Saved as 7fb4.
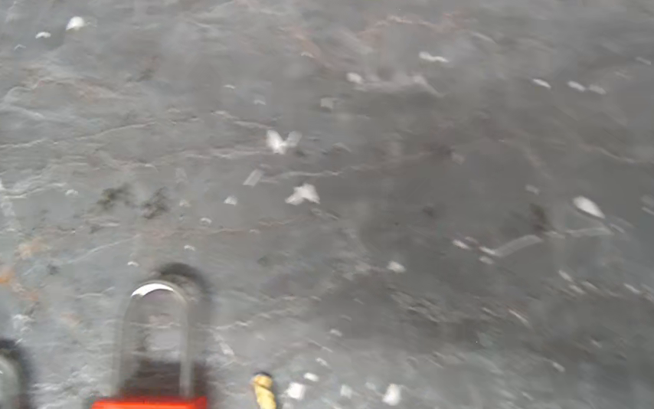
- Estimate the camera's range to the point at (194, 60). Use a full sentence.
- The point at (194, 60) lies at roughly 22.8 centimetres from the camera.
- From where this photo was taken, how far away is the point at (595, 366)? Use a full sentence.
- Relative to the camera, the point at (595, 366) sits at a depth of 19.7 centimetres.
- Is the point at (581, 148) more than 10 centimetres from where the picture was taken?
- Yes.
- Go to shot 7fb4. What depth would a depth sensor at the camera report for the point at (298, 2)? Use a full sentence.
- The estimated depth of the point at (298, 2) from the camera is 23.1 centimetres.
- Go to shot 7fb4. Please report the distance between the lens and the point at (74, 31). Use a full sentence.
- From the lens, the point at (74, 31) is about 23.5 centimetres away.
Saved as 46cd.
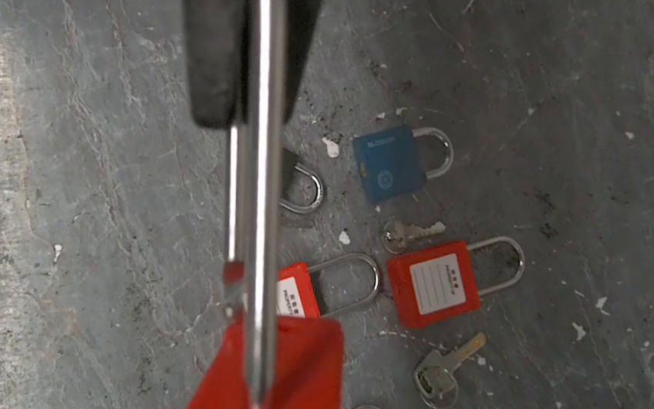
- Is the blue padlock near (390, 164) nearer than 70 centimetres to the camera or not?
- Yes.
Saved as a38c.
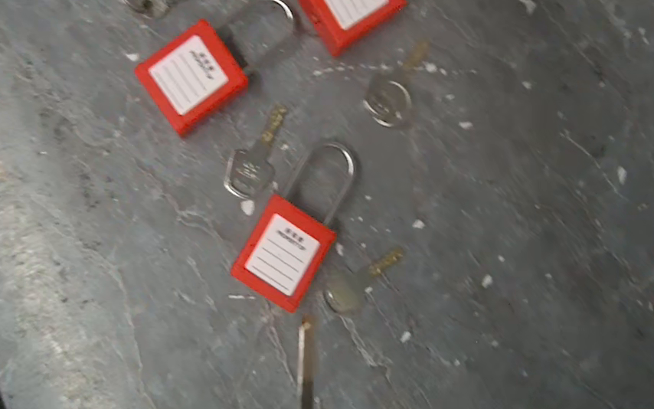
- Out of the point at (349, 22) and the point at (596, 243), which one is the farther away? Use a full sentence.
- Ranking the point at (349, 22) and the point at (596, 243) by depth, the farther comes out as the point at (596, 243).
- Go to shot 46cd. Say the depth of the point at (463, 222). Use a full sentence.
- The camera sees the point at (463, 222) at a depth of 33.6 centimetres.
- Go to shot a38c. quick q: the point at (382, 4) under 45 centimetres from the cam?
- Yes.
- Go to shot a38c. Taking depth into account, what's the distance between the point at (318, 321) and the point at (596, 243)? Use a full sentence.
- A string stretched from the point at (318, 321) to the point at (596, 243) would measure 17.3 centimetres.
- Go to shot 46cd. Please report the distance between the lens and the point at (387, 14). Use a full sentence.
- The z-distance from the camera to the point at (387, 14) is 33.4 centimetres.
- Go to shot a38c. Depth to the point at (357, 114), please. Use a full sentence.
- From the look of it, the point at (357, 114) is 29.5 centimetres from the camera.
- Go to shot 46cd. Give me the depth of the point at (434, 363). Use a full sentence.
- The camera's distance to the point at (434, 363) comes out to 32.0 centimetres.
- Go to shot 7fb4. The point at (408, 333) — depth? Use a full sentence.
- The point at (408, 333) appears at a camera distance of 20.3 centimetres.
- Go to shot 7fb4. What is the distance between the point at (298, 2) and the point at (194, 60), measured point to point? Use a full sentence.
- The Euclidean distance from the point at (298, 2) to the point at (194, 60) measures 5.2 centimetres.
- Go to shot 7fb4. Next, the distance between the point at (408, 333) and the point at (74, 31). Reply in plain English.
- Straight-line distance, the point at (408, 333) to the point at (74, 31): 19.6 centimetres.
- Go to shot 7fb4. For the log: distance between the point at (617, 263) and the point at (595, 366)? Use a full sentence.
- The real-world distance between the point at (617, 263) and the point at (595, 366) is approximately 3.7 centimetres.
